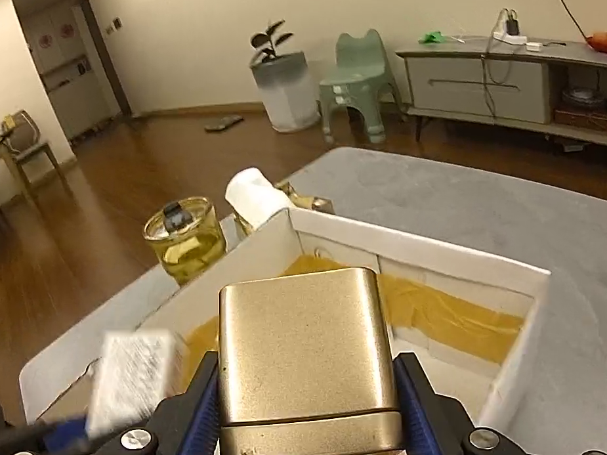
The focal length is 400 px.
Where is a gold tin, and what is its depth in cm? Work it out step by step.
Position in the image: (310, 364)
Endpoints: (219, 384), (392, 359)
Span in pixels = sqrt((392 - 219)**2 + (384 - 359)**2) = 175 px
Actual span ~ 4.5 cm
Depth = focal length * actual span / span in pixels = 400 * 4.5 / 175 = 10.3 cm
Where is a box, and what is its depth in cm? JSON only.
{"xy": [506, 331], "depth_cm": 25.0}
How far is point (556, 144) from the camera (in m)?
1.45
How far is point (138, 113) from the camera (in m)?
4.79
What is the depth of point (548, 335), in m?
0.30
